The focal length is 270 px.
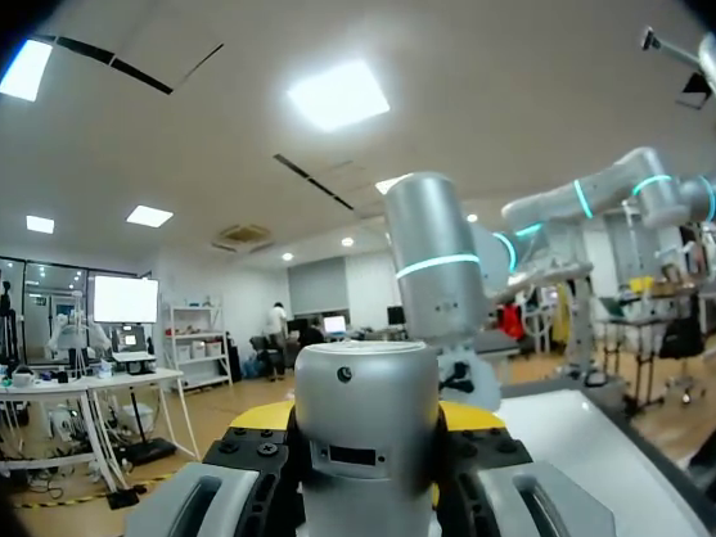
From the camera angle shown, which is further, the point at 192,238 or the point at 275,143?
the point at 192,238

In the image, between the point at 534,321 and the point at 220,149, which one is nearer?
the point at 220,149

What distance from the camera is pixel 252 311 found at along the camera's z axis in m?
5.322

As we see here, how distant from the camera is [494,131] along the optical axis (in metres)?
2.243

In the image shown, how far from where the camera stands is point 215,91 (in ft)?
4.873

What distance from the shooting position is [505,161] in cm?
275.6

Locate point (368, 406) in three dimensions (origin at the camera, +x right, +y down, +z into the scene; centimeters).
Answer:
(0.3, 3.9, 7.0)

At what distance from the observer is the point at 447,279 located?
26.3 cm

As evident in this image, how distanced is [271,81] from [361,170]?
1571mm

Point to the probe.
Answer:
(366, 457)

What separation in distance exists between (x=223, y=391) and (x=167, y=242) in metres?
2.694

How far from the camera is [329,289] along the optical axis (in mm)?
5522

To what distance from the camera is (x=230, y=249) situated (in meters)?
4.860

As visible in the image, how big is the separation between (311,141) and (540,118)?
7.376 feet

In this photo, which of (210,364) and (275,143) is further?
(210,364)

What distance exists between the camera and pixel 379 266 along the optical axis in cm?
526.6

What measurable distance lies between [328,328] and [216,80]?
15.087 feet

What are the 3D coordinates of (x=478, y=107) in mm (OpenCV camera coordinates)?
(1030, -1447, 1924)
